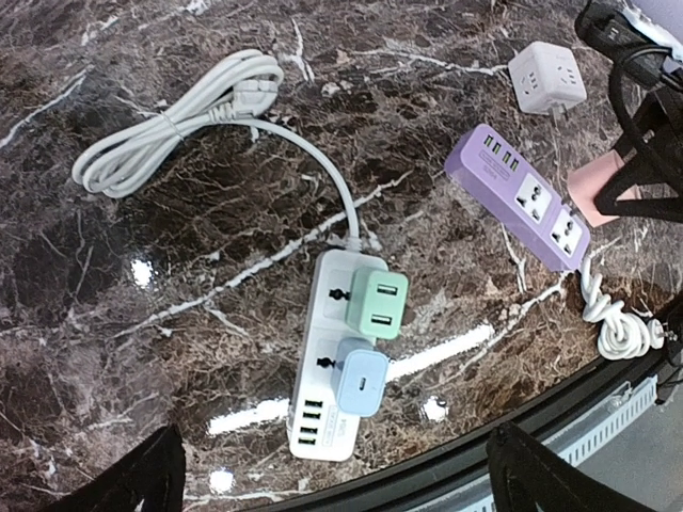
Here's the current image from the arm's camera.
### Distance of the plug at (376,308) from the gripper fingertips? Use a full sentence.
From the fingertips, the distance to the plug at (376,308) comes to 124 mm.

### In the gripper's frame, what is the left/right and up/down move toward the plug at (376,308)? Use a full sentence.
To line the gripper up with the plug at (376,308) in its own frame, it should move 22 mm right and 27 mm down.

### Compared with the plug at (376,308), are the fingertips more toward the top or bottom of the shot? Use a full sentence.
The fingertips are nearer the bottom of the shot than the plug at (376,308).

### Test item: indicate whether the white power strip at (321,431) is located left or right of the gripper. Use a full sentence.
Compared with the jaws, the white power strip at (321,431) is off to the left.

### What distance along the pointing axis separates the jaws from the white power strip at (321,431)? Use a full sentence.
The axial distance from the jaws to the white power strip at (321,431) is 113 mm.

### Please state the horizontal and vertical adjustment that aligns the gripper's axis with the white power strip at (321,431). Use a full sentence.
To center the white power strip at (321,431) on the tool axis, the gripper moves 11 mm left and 131 mm down.

